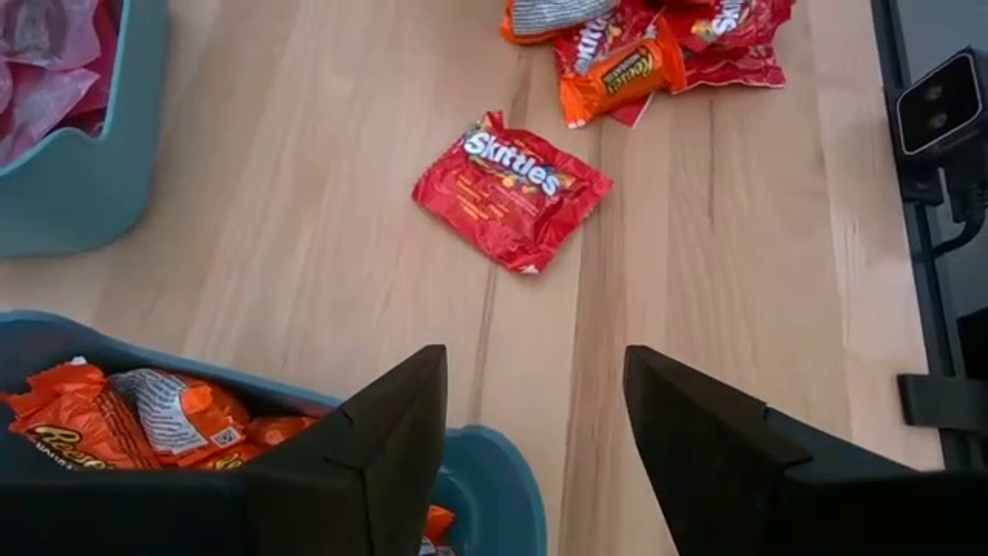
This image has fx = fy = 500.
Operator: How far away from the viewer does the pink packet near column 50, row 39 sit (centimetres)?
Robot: 25.8 cm
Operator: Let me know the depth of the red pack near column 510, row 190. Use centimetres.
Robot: 26.5 cm
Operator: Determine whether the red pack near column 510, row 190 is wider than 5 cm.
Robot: Yep
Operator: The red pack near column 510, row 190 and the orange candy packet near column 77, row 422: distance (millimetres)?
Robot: 208 mm
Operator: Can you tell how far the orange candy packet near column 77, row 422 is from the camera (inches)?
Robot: 7.3 in
